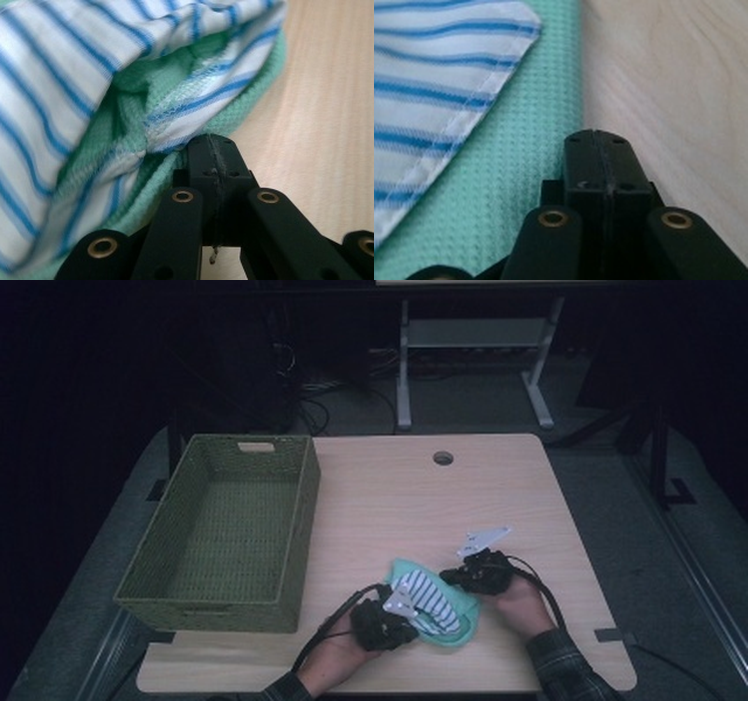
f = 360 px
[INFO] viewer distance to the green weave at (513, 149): 9.6 centimetres.
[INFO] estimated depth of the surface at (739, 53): 13.4 centimetres.
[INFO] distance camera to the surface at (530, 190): 9.1 centimetres.
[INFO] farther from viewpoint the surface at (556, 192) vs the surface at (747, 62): The surface at (747, 62).
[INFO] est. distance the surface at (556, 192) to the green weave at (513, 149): 1.9 centimetres.
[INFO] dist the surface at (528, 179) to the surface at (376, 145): 4.2 centimetres.
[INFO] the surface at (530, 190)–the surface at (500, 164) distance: 1.1 centimetres.
